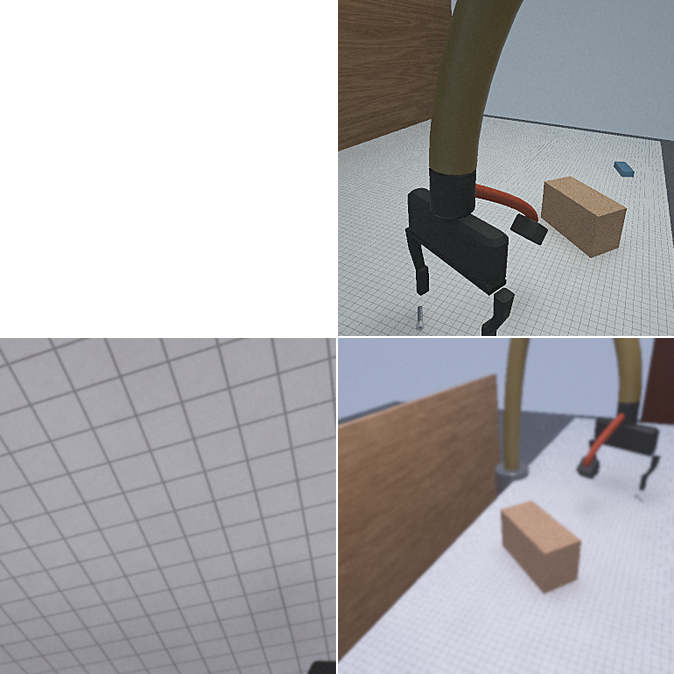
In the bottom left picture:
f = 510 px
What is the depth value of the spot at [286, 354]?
Somewhere near 10.0 cm.

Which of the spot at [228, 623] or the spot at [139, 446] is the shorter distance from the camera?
The spot at [139, 446] is nearer the lens.

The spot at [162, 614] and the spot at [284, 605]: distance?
My estimate is 3.6 cm.

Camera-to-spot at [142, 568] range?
It's roughly 14.2 cm from the lens.

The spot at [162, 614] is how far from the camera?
It's roughly 15.8 cm from the lens.

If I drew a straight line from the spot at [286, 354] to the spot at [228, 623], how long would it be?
It comes to 9.1 cm.

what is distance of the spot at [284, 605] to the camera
Around 15.8 cm.

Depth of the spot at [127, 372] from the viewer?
It's roughly 10.0 cm from the lens.

